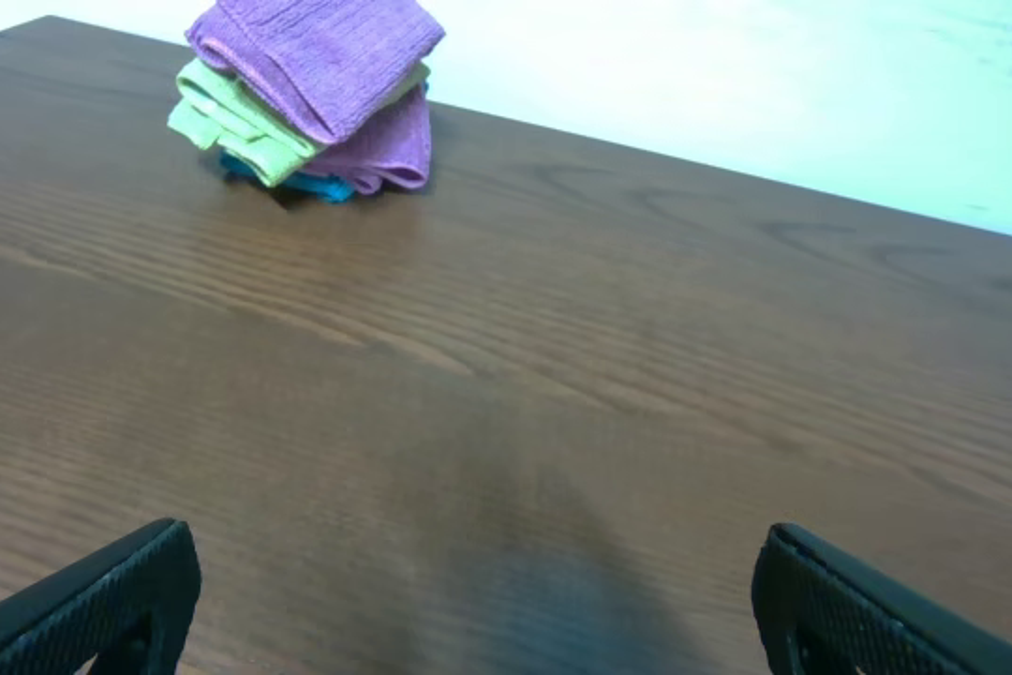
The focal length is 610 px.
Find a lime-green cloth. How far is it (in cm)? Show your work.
Location: (223, 115)
Endpoints: (176, 84), (296, 170)
Apparent size = √((296 - 176)² + (170 - 84)²) = 148 px
Real size ≈ 9.2 cm
Distance from the camera = focal length × real size / apparent size = 610 × 9.2 / 148 = 37.9 cm
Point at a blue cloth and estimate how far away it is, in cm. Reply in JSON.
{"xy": [330, 188], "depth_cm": 42.5}
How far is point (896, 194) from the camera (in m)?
0.580
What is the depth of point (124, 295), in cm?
33.2
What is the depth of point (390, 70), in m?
0.387
